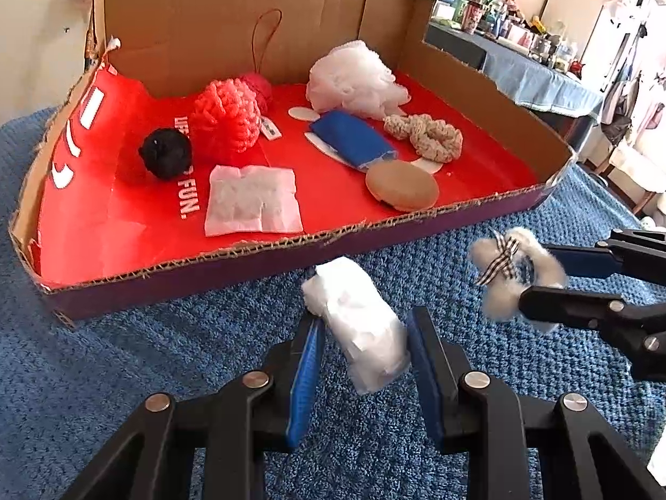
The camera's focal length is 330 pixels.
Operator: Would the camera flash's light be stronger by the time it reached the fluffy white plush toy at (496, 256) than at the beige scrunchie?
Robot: yes
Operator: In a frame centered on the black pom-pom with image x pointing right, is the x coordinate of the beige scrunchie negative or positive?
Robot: positive
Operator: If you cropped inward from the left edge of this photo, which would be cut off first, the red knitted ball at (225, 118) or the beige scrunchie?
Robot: the red knitted ball
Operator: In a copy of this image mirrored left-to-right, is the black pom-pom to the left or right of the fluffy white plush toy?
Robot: right
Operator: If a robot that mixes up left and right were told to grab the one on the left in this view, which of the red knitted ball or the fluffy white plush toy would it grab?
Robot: the fluffy white plush toy
